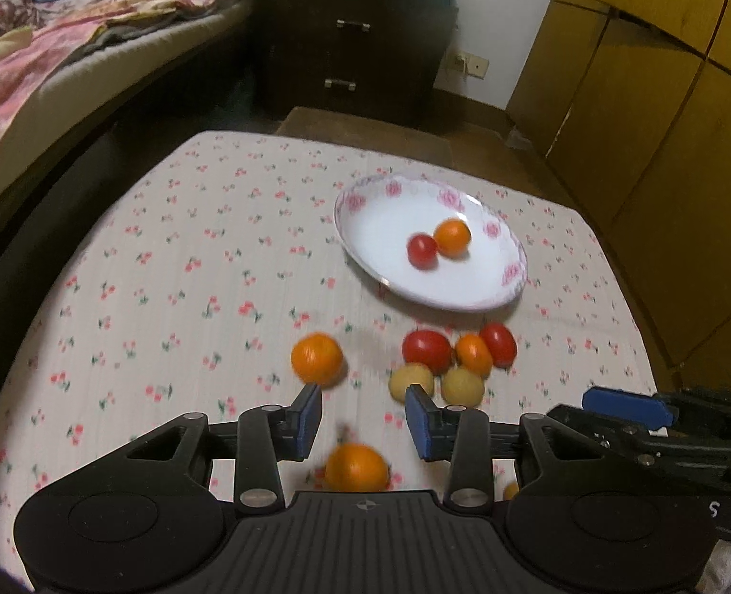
- the cherry-print cloth located at (176, 274) observed depth: 0.26 m.
- the orange fruit located at (473, 354) distance from viewpoint: 0.25 m.
- the red tomato located at (422, 250) z distance from camera: 0.31 m.
- the point at (97, 398) range from camera: 0.18 m.
- the small orange located at (452, 237) to the red tomato located at (422, 250) straight line: 0.04 m.
- depth order the point at (347, 425) vs the white floral plate located at (362, 212) - farther: The white floral plate located at (362, 212).
- the small orange located at (452, 237) camera depth: 0.32 m.
